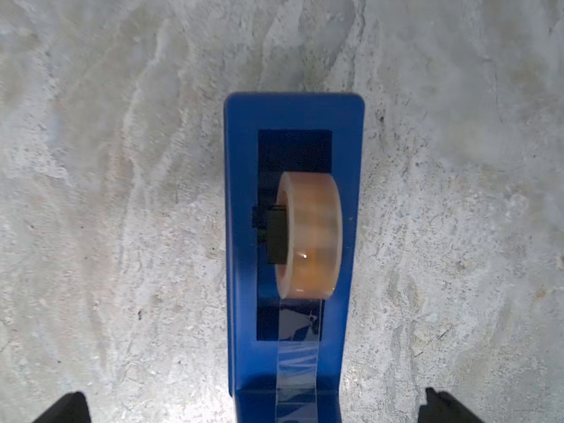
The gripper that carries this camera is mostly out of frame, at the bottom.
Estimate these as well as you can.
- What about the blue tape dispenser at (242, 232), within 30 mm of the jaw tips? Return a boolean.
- false
